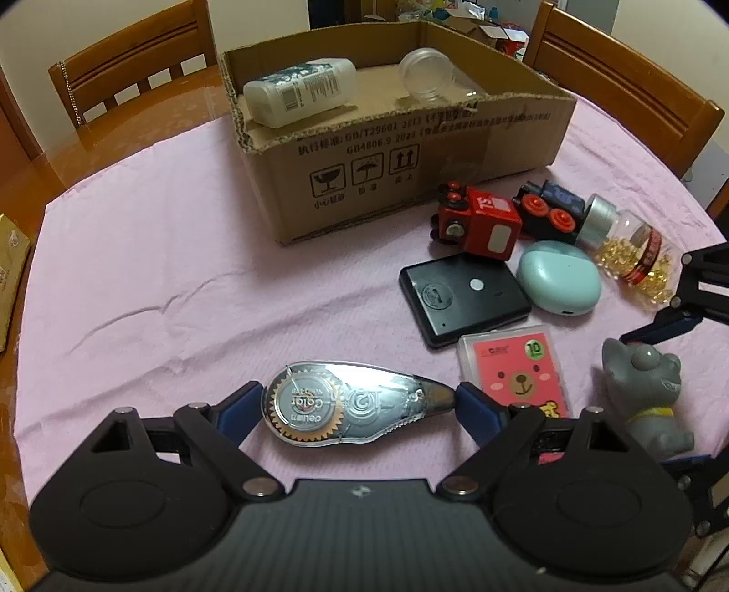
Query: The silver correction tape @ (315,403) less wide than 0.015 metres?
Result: No
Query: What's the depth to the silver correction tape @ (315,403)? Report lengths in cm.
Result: About 13.8 centimetres
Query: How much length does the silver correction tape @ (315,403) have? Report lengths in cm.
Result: About 8.4 centimetres
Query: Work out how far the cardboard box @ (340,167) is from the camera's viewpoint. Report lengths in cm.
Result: About 17.6 centimetres
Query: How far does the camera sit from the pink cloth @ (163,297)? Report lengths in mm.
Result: About 194 millimetres
